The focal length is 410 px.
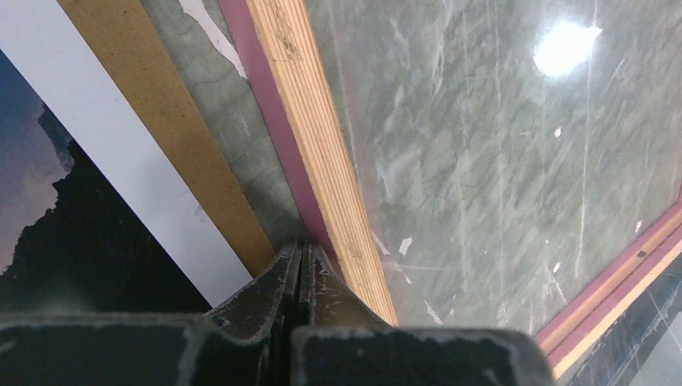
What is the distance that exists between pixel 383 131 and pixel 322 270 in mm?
72

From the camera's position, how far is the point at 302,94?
0.404 feet

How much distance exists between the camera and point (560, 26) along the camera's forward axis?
20.2 centimetres

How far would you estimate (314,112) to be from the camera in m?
0.128

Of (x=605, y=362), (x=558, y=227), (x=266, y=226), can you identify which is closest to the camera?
(x=266, y=226)

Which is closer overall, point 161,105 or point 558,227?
point 161,105

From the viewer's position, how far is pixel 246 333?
0.067m

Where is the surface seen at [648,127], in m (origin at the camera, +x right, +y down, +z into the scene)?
(0.207, -0.044, 0.286)

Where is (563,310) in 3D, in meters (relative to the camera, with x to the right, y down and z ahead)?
(0.157, 0.083, 0.296)

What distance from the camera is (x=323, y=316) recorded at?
0.079 m

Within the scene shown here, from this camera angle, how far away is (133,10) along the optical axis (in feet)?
0.318

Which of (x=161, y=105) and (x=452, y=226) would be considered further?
(x=452, y=226)

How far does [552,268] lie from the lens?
0.269 m

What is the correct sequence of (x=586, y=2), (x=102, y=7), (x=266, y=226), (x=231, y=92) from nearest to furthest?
(x=102, y=7) → (x=231, y=92) → (x=266, y=226) → (x=586, y=2)

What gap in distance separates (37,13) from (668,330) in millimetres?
570

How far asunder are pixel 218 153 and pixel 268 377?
0.082 m

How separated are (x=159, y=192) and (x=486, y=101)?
14.5 cm

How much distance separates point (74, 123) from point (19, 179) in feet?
0.062

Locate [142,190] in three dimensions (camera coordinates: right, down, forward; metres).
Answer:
(-0.054, -0.001, 0.109)

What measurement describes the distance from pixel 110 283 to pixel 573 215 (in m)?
0.259

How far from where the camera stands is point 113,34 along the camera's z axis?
0.095m

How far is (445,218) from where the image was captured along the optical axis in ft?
0.641
